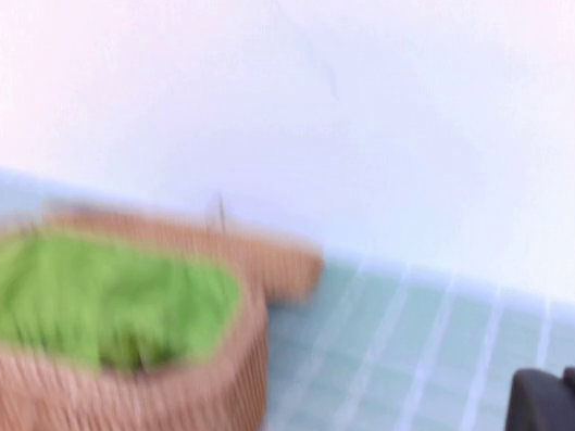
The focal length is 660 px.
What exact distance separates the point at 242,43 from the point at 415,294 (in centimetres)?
33.0

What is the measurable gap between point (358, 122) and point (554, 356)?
0.305 meters

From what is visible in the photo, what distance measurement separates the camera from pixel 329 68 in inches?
25.50

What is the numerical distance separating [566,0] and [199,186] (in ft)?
1.418

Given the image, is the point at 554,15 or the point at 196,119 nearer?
the point at 554,15

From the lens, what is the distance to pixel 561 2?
0.540m

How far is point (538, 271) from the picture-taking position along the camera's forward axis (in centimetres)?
65.7

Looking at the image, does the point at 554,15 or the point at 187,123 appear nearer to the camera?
the point at 554,15

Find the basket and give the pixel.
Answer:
[89,409]

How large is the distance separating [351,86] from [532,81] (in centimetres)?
16.5

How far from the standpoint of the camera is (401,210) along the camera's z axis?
2.249 ft

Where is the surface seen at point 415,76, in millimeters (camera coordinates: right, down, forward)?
(119, -129, 617)

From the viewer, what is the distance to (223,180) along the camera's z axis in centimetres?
76.4

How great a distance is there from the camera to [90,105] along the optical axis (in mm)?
791

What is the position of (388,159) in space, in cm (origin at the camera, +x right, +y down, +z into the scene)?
(10.2, -5.7, 66.6)

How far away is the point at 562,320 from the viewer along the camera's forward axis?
0.684 metres

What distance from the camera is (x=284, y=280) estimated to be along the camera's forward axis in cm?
66.7
